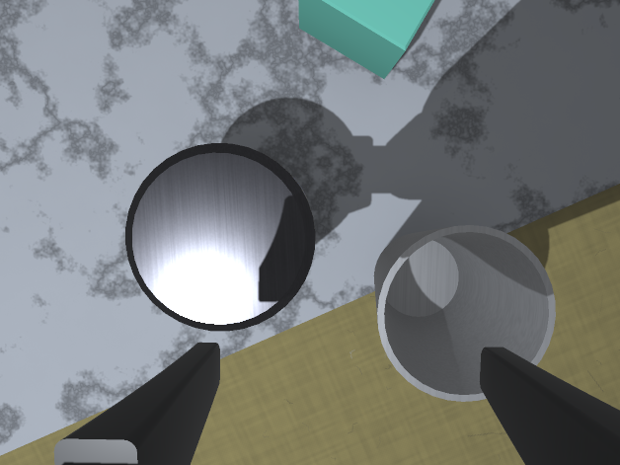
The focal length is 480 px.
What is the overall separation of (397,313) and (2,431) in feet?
0.842

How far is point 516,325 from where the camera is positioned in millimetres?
230

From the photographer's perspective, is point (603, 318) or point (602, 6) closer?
point (602, 6)

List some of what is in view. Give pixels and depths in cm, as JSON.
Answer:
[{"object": "cup", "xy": [460, 306], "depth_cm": 28.1}, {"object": "can", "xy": [220, 237], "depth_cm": 18.2}, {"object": "block", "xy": [370, 3], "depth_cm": 22.2}]

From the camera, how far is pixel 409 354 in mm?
233

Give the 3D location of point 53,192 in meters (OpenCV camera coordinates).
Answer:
(-0.155, -0.024, 0.289)

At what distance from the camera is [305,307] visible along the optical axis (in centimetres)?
29.8

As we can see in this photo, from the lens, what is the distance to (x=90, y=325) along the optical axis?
297mm

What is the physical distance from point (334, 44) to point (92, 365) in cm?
24.4

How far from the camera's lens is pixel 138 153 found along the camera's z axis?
0.287m

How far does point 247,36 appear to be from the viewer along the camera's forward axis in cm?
28.2

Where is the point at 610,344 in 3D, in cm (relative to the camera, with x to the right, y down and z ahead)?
(19.1, 7.1, 30.5)

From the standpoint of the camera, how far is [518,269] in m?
0.222

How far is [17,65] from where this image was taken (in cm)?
28.2

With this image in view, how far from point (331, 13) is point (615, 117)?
18.9 centimetres

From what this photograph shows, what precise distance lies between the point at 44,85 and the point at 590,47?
32.8 cm
